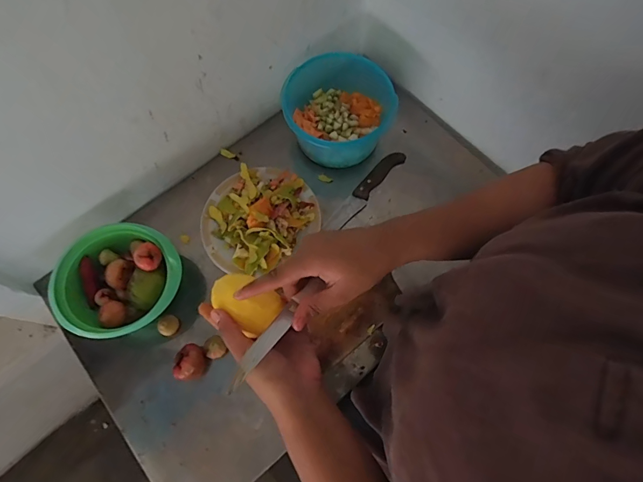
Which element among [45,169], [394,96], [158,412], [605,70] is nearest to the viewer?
[605,70]

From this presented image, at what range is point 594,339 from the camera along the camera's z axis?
18.6 cm

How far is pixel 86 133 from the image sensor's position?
0.57 m

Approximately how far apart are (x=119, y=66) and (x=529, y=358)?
60.0 cm

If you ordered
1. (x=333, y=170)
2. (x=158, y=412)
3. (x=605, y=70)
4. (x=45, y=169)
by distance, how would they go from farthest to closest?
(x=333, y=170), (x=158, y=412), (x=45, y=169), (x=605, y=70)

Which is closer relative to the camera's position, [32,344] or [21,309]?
[21,309]

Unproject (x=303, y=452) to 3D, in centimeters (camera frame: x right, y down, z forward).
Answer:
(-1.6, 19.1, 34.8)

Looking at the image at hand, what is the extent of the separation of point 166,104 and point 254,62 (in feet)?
0.55

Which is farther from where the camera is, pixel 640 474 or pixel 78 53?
pixel 78 53

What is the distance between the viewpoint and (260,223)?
67.2 centimetres

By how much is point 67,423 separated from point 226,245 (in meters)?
1.06

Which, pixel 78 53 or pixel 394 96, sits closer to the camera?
pixel 78 53

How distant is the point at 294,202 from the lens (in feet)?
2.33

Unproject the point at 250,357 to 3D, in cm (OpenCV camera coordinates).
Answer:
(-6.3, 10.4, 34.3)

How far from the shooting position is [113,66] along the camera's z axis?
0.53 m

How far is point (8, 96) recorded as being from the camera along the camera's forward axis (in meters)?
0.49

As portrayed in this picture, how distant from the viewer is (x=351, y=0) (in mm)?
728

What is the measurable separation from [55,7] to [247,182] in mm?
362

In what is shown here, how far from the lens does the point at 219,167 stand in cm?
77.0

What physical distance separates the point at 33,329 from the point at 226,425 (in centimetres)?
50.2

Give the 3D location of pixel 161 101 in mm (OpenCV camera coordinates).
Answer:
(-247, -217, 587)

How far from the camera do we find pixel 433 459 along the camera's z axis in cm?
23.1

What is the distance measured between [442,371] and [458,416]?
0.112 feet
